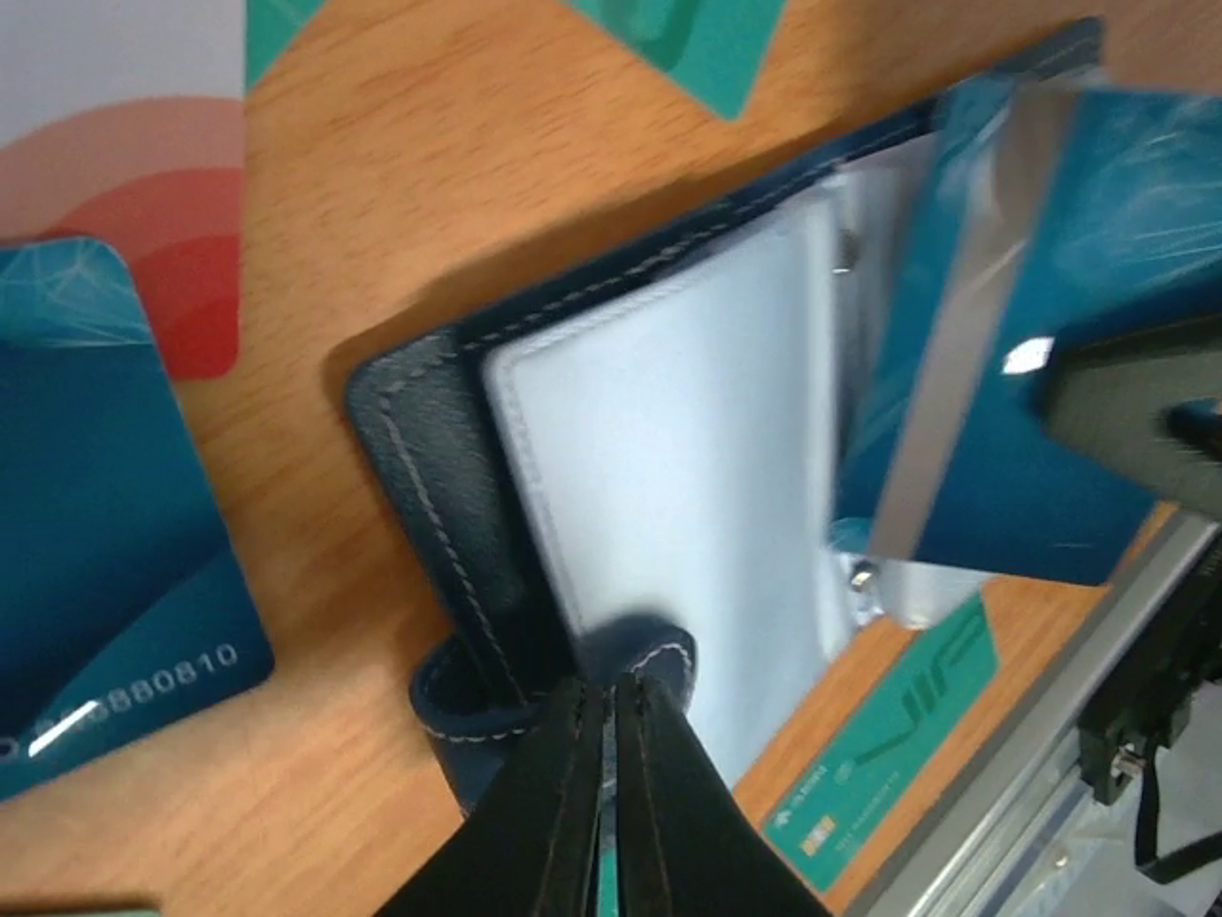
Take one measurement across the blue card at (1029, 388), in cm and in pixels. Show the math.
Actual span ≈ 8.0 cm
Edge pixels: (979, 568), (1113, 90)
Span in pixels = √((1113 - 979)² + (568 - 90)²) = 496 px
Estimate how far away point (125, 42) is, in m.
0.065
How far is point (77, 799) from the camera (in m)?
0.084
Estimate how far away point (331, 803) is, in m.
0.104
